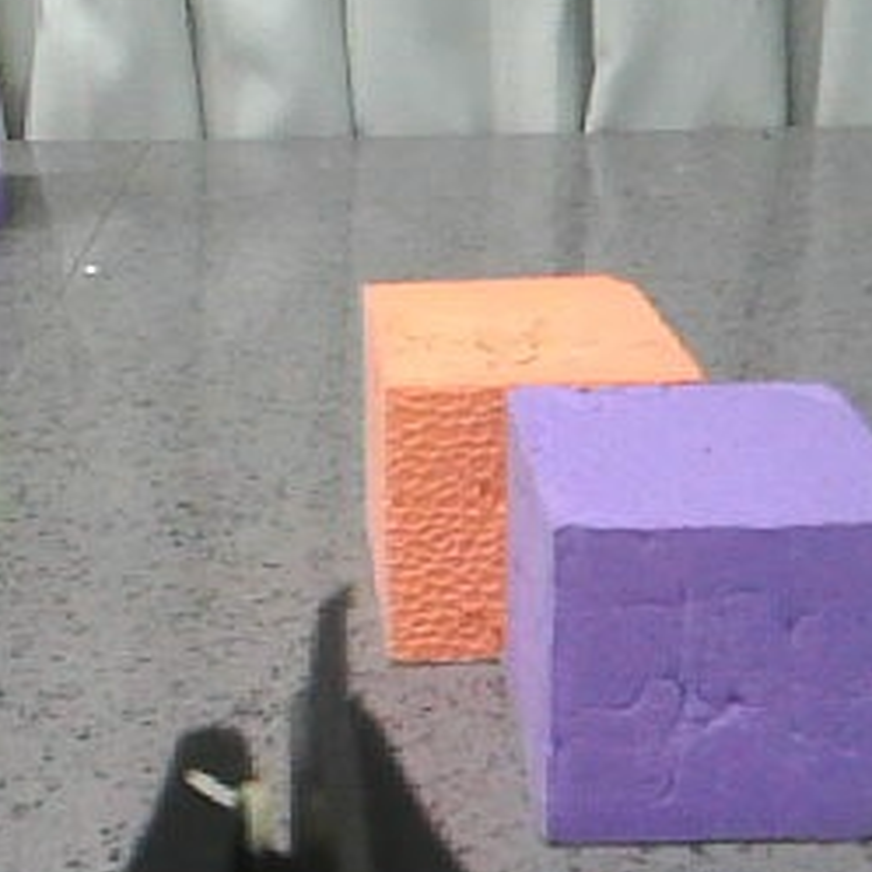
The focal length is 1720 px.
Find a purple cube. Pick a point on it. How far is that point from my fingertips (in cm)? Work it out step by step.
Where the fingertips would meet: at (295, 853), depth ≈ 11.7 cm
Purple cube: at (726, 544), depth ≈ 26.4 cm
Ahead = object depth - fingertip depth = 26.4 - 11.7 = 14.7 cm
Right of the fingertips ≈ 7.0 cm
Down from the fingertips ≈ -0.7 cm
Straight-line distance = √(ahead² + right² + down²) = √(14.7² + 7.0² + (-0.7)²) = 16.3 cm
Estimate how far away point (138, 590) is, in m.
0.38
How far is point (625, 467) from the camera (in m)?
0.28
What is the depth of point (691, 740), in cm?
27.7
